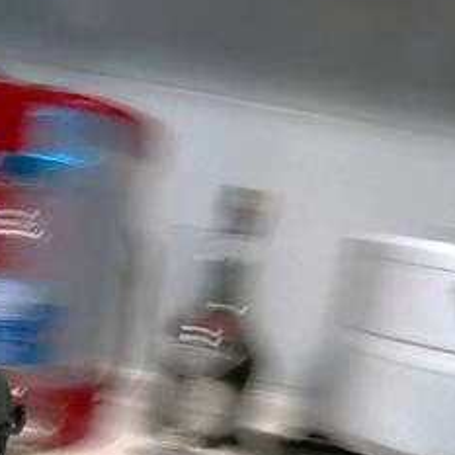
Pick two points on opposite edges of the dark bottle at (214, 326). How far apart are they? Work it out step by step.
Actual size ≈ 22.9 cm
Edges: (192, 439), (242, 188)
Apparent size = √((242 − 192)² + (439 − 188)²) = 256 px
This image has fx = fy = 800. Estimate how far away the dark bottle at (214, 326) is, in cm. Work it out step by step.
Depth = focal length × actual size / apparent size = 800 × 22.9 / 256 = 71.6 cm
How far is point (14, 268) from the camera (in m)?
0.42
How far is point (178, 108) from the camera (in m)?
0.81
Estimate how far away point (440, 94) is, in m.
0.80
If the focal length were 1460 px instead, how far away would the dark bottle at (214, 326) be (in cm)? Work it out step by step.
Depth = focal length × actual size / apparent size = 1460 × 22.9 / 256 = 130.6 cm
